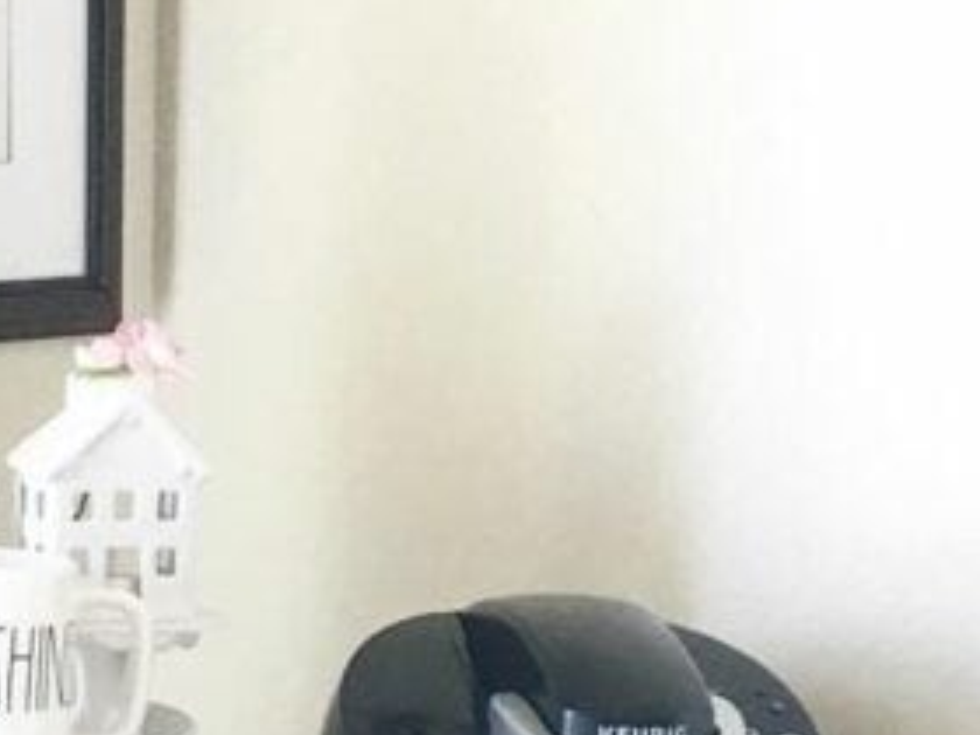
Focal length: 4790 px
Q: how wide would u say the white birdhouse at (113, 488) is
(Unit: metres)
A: 0.090
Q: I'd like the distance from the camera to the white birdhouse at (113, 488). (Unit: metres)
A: 2.267
